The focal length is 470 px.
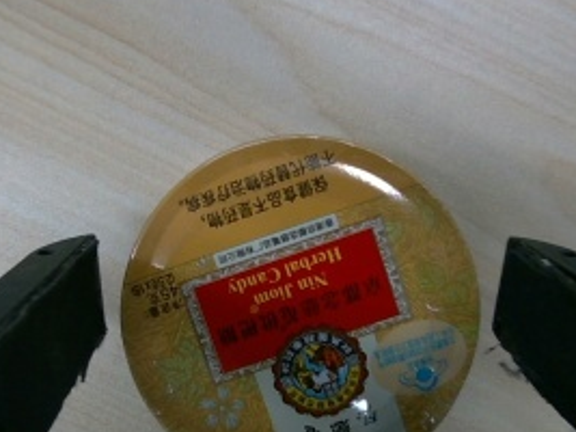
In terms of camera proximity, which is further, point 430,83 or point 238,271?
point 430,83

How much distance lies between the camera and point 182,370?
90 millimetres

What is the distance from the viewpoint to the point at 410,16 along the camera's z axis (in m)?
0.11

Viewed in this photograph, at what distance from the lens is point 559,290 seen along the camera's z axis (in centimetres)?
7.5

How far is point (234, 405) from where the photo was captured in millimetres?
91

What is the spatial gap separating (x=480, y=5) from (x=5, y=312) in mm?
117

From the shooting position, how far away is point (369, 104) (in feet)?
0.37

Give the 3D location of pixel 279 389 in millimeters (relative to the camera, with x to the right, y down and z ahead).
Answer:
(-2, 34, 91)

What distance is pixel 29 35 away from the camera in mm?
107

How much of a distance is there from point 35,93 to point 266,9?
0.06m

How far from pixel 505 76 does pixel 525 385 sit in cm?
7.6

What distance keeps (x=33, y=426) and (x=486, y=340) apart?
0.332 ft

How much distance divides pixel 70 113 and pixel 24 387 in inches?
2.74

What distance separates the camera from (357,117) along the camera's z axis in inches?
4.47

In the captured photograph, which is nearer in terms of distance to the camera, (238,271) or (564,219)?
(238,271)

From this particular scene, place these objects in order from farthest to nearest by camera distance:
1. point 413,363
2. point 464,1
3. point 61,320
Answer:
point 464,1 → point 413,363 → point 61,320

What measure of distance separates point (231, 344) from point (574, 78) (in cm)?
10.1

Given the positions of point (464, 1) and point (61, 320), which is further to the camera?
point (464, 1)

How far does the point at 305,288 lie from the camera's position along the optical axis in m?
0.09

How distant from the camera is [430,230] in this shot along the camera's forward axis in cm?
9.2

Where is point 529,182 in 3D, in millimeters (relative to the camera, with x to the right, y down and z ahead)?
(58, -8, 117)

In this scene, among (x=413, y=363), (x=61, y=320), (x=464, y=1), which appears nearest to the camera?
(x=61, y=320)

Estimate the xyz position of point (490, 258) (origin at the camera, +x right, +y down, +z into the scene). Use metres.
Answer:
(0.049, 0.010, 0.117)
